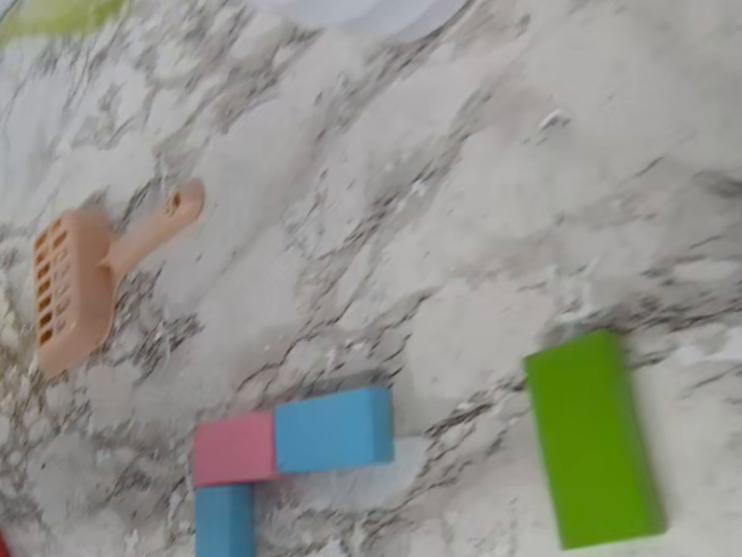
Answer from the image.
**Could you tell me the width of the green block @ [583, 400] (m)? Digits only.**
0.030

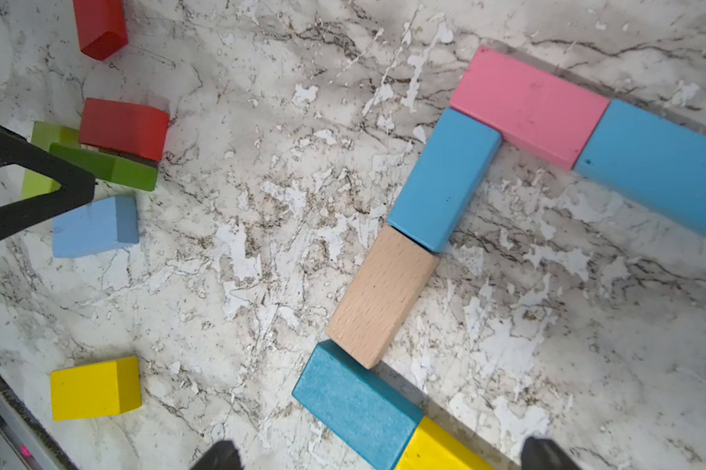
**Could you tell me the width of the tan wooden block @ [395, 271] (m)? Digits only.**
0.030

